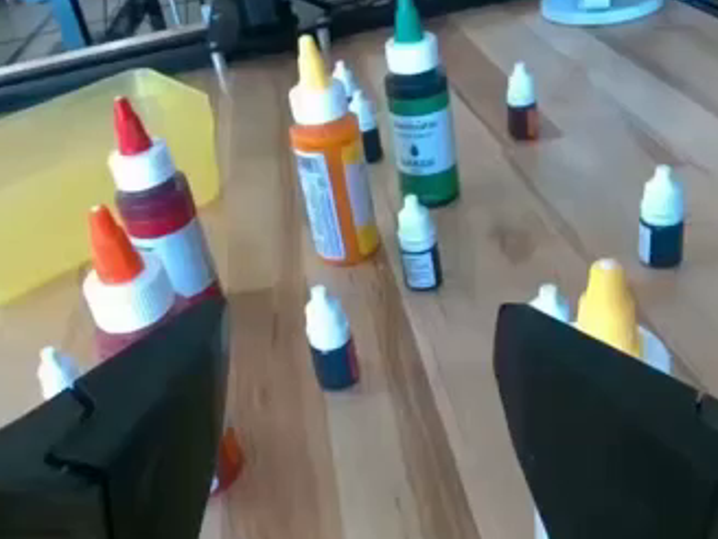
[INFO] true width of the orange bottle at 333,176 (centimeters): 3.4
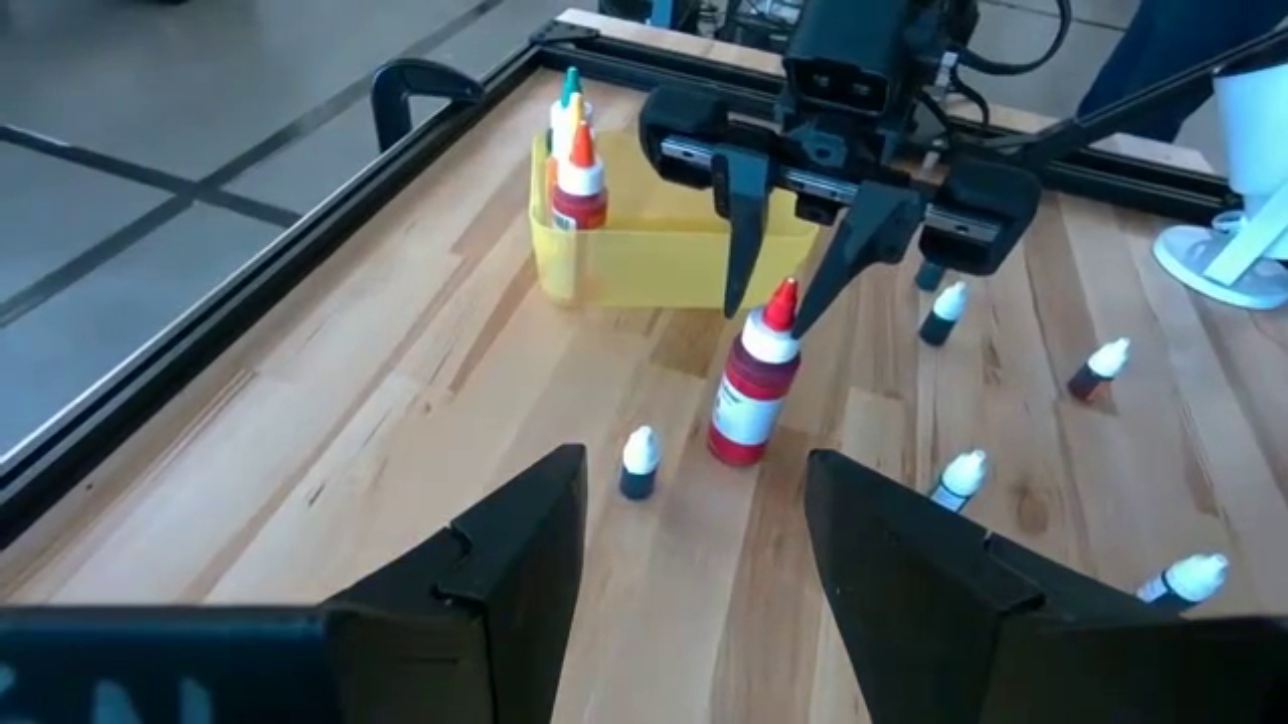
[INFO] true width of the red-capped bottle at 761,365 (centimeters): 3.3
